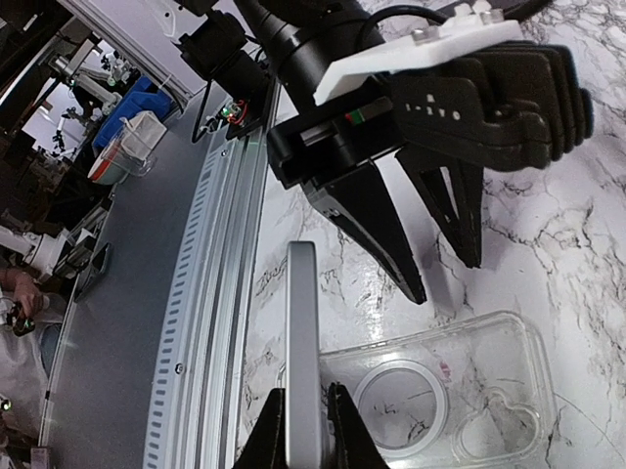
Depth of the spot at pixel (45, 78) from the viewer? About 26.4 inches from the camera.
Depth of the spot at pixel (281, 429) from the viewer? About 2.9 inches from the camera.
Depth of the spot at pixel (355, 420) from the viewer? About 2.9 inches from the camera.
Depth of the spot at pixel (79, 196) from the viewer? About 104.8 inches from the camera.
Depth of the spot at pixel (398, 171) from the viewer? About 9.6 inches from the camera.
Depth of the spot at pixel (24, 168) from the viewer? About 88.5 inches from the camera.
